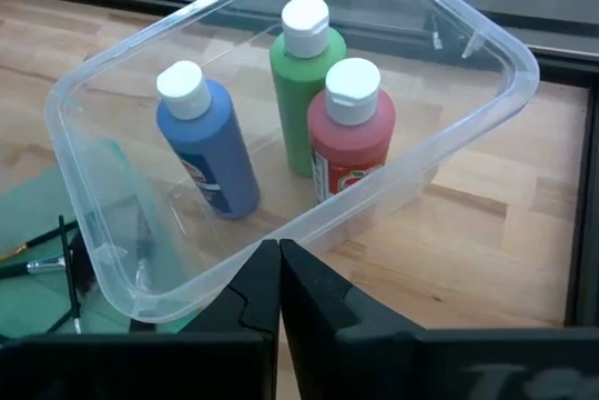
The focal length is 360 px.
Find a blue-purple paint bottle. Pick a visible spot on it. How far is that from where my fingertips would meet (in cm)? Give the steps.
Where the fingertips would meet: at (286, 259), depth ≈ 10.9 cm
Blue-purple paint bottle: at (196, 118), depth ≈ 22.5 cm
Forward = object depth - fingertip depth = 22.5 - 10.9 = 11.6 cm
Right of the fingertips ≈ -4.4 cm
Down from the fingertips ≈ -6.8 cm
Total distance = sqrt(forward^2 + right^2 + down^2) = sqrt(11.6^2 + (-4.4)^2 + (-6.8)^2) = 14.1 cm
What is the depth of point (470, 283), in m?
0.286
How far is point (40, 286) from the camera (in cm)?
34.9
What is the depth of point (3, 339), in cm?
33.1
